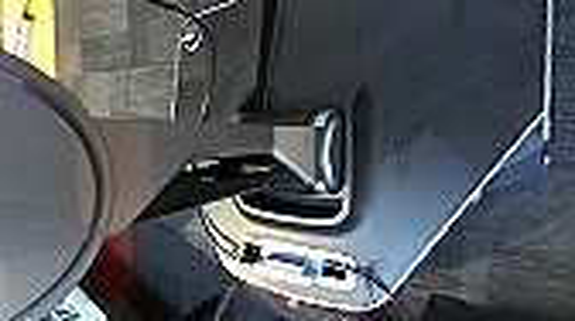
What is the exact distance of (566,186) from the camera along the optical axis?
568 mm

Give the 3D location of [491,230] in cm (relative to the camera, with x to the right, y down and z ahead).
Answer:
(45.4, 14.5, 63.6)

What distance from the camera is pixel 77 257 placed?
16.2 centimetres

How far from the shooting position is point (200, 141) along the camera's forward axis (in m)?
0.241

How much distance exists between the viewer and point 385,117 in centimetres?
44.1

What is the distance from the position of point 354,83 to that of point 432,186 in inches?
7.60

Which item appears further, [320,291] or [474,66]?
[320,291]

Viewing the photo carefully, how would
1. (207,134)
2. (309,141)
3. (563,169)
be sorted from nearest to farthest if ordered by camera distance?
(207,134), (309,141), (563,169)

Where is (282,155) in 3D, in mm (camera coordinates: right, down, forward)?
(4, -9, 340)

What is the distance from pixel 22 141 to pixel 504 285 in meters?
0.825

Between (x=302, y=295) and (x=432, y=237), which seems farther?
(x=302, y=295)

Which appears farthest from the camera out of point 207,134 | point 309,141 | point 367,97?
point 367,97

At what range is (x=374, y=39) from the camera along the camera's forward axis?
45.7 cm

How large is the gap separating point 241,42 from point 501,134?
0.465 meters

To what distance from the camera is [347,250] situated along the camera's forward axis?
45.4cm

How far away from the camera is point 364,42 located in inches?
18.33

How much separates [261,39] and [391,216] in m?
0.400

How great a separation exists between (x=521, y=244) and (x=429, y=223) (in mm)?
372

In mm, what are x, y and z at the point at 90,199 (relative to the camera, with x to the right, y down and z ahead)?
(-103, 20, 163)

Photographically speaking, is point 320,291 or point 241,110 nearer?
point 320,291

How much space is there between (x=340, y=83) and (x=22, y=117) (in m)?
0.451

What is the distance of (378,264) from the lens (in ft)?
1.415

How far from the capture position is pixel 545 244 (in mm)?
590
